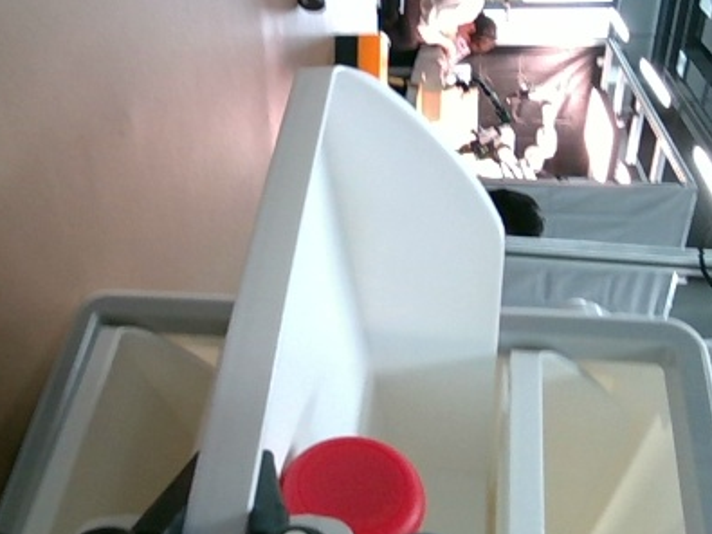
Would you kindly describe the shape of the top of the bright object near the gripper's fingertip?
Its top looks round, like a disc.
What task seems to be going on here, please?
The gripper seems to be handling an object at a pale, open-topped bin, either picking it up or putting it in.
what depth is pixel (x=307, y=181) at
18.5 cm
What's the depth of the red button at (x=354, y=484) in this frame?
20.5 cm
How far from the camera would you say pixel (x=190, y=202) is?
48.1 cm
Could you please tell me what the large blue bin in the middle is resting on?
The bin is white, not blue.
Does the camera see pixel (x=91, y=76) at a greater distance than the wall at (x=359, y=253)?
yes
